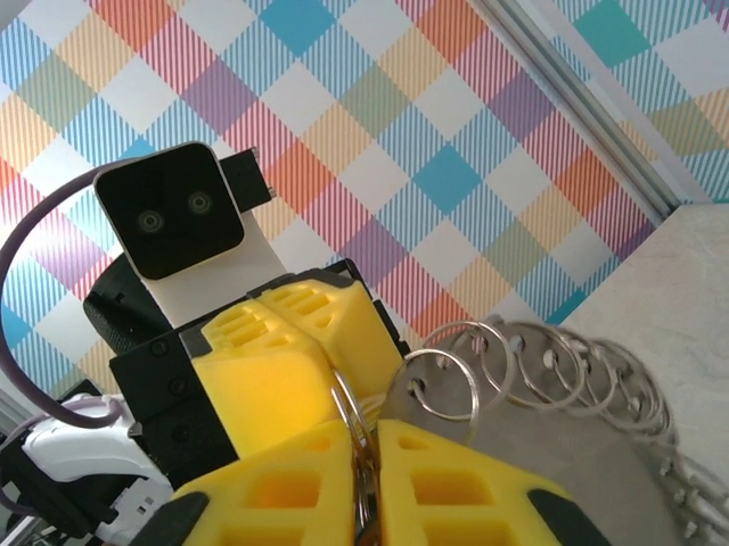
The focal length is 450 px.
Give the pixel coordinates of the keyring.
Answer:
(355, 413)

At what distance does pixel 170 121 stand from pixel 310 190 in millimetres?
243

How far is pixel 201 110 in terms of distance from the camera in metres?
0.70

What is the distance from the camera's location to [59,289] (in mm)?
713

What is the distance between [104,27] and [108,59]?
0.151 ft

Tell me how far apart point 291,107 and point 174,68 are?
0.19 m

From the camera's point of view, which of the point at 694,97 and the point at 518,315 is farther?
the point at 518,315

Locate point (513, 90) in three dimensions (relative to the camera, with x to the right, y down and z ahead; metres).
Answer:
(0.256, -0.306, 0.739)

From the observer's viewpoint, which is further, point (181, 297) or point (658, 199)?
point (658, 199)

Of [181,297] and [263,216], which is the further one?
[263,216]

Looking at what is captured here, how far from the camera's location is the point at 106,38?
2.218 ft

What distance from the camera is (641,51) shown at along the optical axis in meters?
0.59

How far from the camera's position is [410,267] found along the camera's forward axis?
75.9 centimetres

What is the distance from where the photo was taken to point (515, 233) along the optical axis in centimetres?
76.9

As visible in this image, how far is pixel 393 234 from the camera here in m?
0.75

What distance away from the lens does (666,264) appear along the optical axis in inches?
25.14

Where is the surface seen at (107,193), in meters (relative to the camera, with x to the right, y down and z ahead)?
(-0.086, -0.027, 0.151)

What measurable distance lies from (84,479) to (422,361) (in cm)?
42.1
